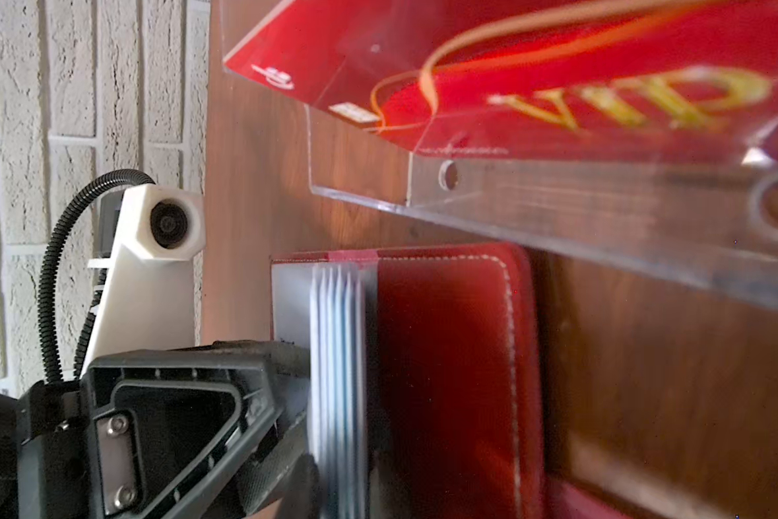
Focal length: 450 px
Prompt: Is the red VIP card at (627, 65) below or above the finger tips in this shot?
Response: above

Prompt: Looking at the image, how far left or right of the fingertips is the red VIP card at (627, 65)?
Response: right: 3.1 cm

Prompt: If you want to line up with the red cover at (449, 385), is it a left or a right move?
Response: right

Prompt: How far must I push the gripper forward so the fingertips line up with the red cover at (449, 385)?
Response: about 0.8 cm

